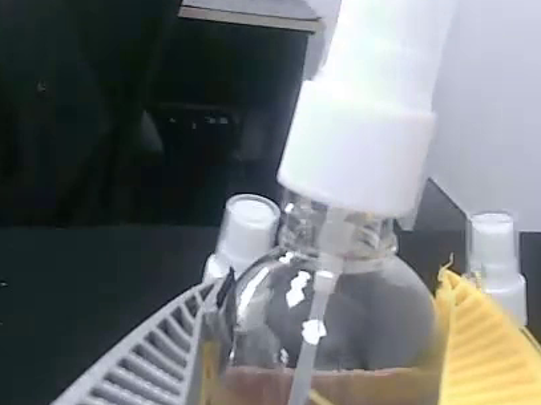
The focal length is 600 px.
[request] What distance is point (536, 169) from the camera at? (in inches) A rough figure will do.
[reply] 43
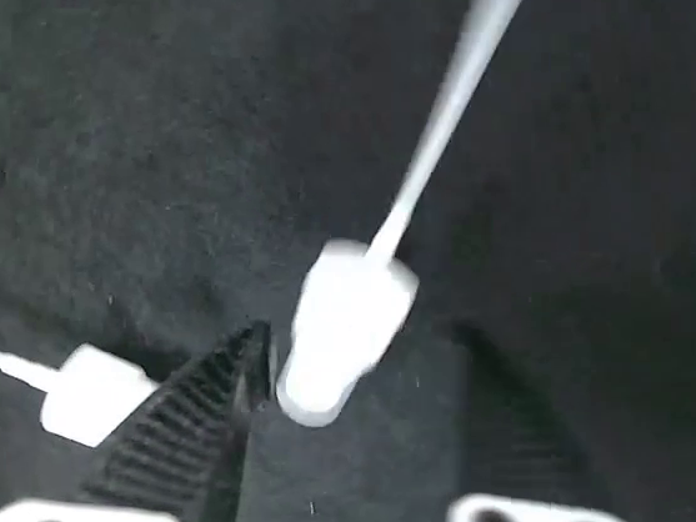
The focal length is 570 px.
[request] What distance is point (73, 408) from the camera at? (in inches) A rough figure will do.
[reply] 6
